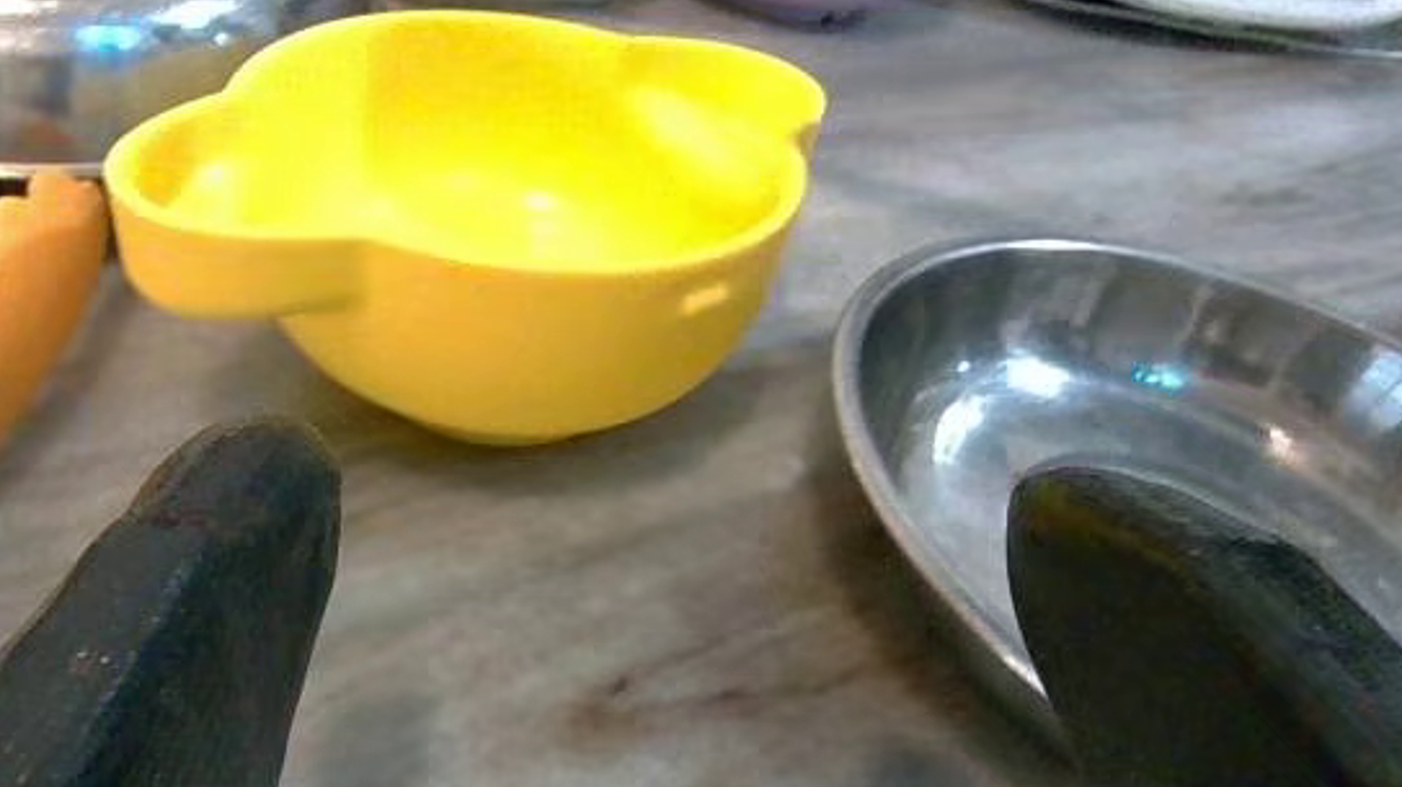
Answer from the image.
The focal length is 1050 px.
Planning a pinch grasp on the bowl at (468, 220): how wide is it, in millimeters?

109 millimeters

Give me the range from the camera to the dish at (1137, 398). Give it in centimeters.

22.2 centimeters

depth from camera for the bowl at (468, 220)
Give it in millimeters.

236 millimeters

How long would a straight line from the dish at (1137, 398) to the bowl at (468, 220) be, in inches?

5.9 inches

